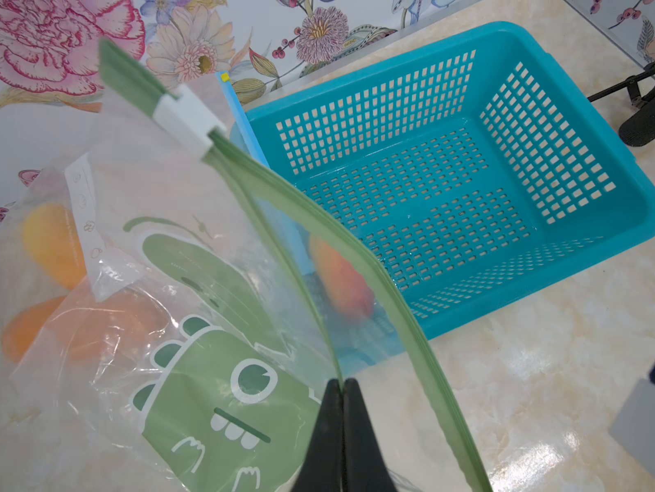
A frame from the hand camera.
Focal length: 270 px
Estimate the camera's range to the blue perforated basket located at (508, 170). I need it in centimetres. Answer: Approximately 34.2 centimeters
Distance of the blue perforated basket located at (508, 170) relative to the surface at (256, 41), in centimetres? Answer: Approximately 37.4 centimeters
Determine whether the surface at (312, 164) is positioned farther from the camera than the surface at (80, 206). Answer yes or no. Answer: Yes
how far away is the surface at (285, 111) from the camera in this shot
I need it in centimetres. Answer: Approximately 29.2 centimeters
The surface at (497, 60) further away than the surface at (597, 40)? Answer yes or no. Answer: No
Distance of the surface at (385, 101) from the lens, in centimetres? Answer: Approximately 32.1 centimeters
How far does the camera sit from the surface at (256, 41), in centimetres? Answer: Approximately 37.6 centimeters
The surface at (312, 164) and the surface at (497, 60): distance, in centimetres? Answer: Approximately 25.1 centimeters
